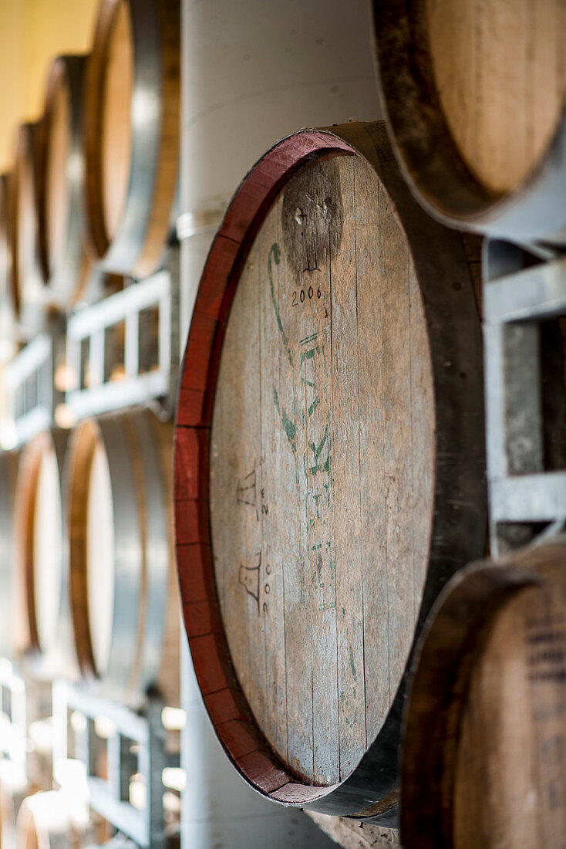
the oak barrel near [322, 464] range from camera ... 121 cm
